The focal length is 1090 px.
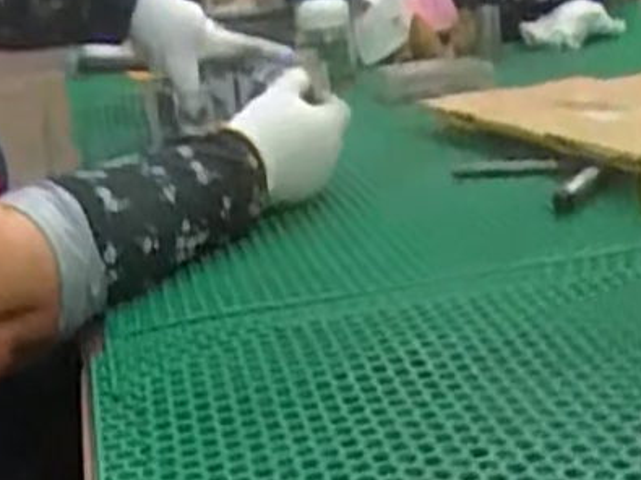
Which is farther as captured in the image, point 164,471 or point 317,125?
point 317,125

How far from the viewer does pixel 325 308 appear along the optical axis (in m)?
0.640

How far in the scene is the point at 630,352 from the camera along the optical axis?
1.821 ft

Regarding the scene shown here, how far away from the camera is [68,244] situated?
2.070 feet

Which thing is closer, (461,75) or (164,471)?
(164,471)

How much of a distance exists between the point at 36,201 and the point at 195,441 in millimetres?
202

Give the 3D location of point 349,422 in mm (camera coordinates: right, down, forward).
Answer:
(14, 87, 519)

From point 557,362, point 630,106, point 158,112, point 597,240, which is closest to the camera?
point 557,362

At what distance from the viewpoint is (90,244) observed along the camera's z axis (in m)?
0.639

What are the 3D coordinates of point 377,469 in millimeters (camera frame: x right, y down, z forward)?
(25, 101, 480)

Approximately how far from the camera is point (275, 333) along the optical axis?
0.612 metres

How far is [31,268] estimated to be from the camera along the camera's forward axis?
607mm

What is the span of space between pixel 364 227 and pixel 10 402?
0.277 metres

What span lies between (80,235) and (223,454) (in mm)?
195

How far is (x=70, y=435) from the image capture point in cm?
65.9

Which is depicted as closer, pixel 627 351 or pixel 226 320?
pixel 627 351

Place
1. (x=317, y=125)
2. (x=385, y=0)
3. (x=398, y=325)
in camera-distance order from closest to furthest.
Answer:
(x=398, y=325)
(x=317, y=125)
(x=385, y=0)

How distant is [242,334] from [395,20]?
0.889m

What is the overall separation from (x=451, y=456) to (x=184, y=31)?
0.695 m

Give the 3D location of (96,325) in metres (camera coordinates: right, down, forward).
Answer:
(-0.139, 0.053, 0.669)

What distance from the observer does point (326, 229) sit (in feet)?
2.540

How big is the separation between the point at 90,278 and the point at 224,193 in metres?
0.130

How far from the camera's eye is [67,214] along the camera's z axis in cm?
63.5
